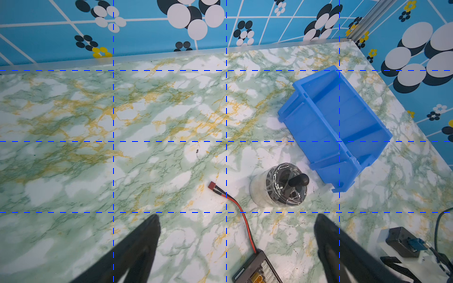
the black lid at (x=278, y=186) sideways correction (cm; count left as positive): -7.2
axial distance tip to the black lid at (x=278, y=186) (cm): 12.3
